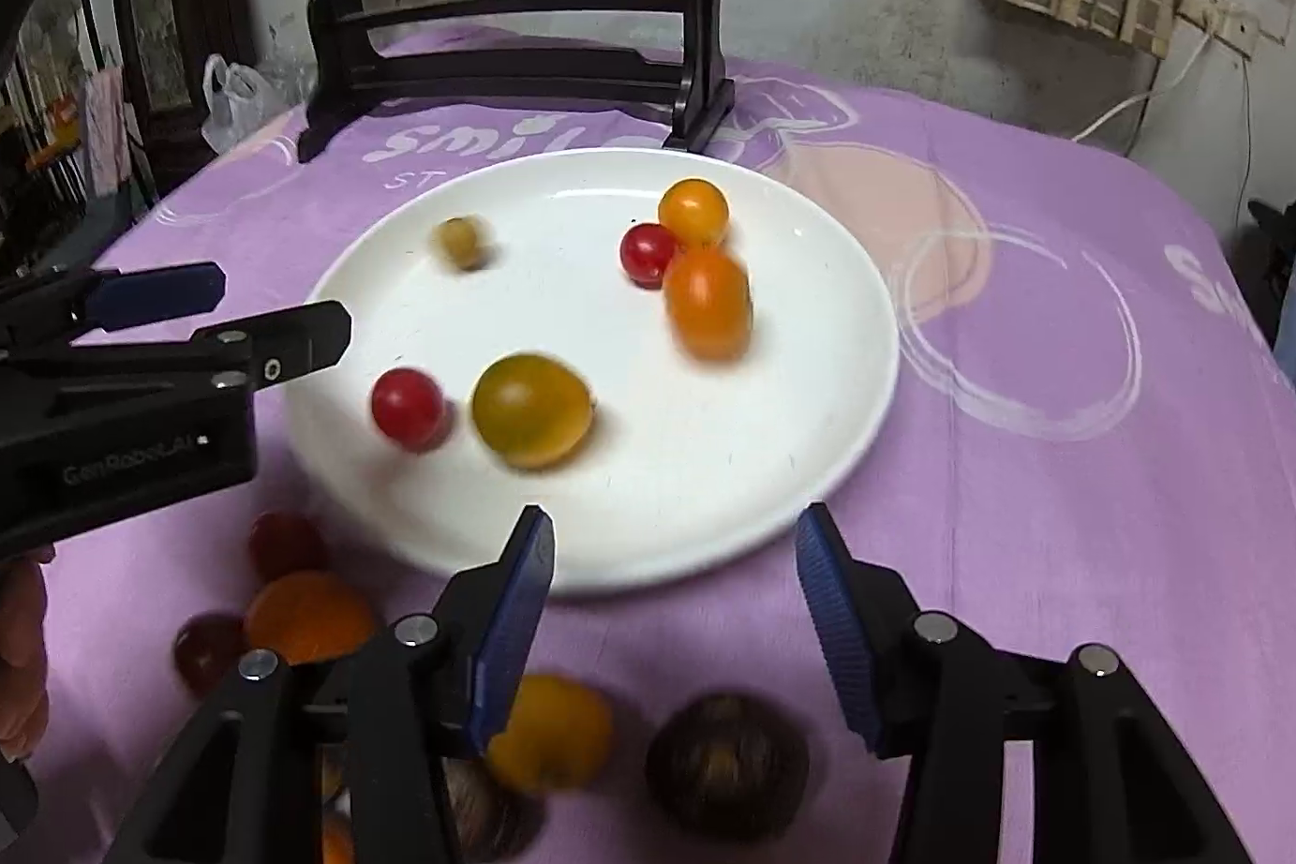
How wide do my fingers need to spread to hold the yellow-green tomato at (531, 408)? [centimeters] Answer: Around 4.0 centimeters.
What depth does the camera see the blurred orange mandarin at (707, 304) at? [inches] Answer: Around 8.6 inches.
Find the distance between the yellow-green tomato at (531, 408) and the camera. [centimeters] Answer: Around 18.1 centimeters.
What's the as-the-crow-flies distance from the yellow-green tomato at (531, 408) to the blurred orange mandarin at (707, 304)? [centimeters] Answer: Around 7.8 centimeters.
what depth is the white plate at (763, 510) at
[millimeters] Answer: Around 169 millimeters.
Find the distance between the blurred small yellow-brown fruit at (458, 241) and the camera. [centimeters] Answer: Around 26.5 centimeters.
